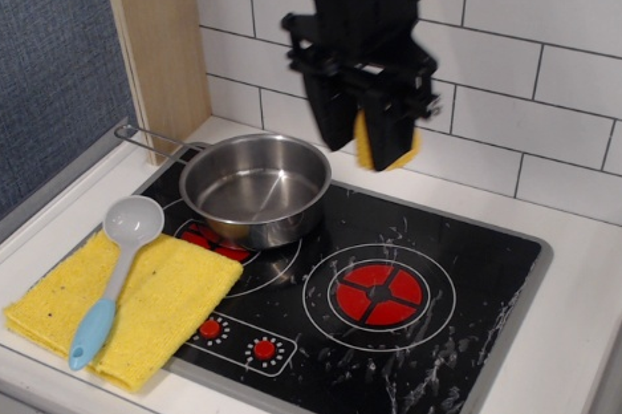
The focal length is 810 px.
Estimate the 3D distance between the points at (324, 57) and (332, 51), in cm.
2.6
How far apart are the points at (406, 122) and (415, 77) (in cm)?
3.0
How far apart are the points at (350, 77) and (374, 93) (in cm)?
2.7
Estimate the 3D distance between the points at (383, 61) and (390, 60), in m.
0.003
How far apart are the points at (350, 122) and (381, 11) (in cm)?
7.8
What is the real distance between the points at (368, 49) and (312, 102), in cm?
5.4
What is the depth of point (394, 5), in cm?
39.2
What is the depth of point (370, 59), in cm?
38.6
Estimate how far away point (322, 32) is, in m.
0.40
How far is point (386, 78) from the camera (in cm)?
39.3
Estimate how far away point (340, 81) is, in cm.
42.3
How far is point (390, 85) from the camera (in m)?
0.39
